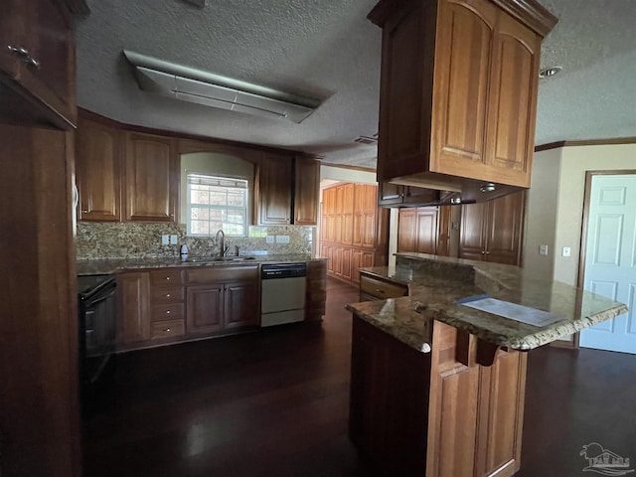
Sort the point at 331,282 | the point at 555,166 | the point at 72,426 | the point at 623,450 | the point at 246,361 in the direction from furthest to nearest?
the point at 331,282 > the point at 555,166 > the point at 246,361 > the point at 623,450 > the point at 72,426

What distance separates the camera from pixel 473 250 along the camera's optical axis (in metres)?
4.03

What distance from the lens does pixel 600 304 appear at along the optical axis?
121 cm

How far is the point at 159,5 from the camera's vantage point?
4.44 ft

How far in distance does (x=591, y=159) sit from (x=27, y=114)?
4716mm

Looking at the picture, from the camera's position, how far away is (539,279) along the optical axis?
6.59ft

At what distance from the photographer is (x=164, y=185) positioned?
330 cm

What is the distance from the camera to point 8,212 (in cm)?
112

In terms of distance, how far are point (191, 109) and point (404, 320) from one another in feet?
8.54

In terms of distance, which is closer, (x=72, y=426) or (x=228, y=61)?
(x=72, y=426)

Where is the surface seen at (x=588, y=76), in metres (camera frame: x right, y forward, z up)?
(1.80, 1.85, 1.08)

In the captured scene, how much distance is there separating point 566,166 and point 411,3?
10.4 feet

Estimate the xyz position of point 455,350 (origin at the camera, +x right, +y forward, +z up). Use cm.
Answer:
(62, 125, -50)

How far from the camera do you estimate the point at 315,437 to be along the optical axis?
1794 millimetres

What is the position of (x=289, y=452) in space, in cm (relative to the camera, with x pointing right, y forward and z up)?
(-17, 168, -129)

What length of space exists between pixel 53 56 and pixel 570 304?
7.72 ft

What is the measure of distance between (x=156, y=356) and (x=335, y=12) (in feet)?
10.7

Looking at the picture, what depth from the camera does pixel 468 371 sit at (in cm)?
128

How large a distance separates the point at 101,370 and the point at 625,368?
16.0 feet

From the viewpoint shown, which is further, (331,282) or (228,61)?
(331,282)

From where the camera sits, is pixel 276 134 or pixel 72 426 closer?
pixel 72 426

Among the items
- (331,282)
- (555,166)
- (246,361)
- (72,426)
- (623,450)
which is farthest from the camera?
(331,282)

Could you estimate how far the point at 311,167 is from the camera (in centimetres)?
416
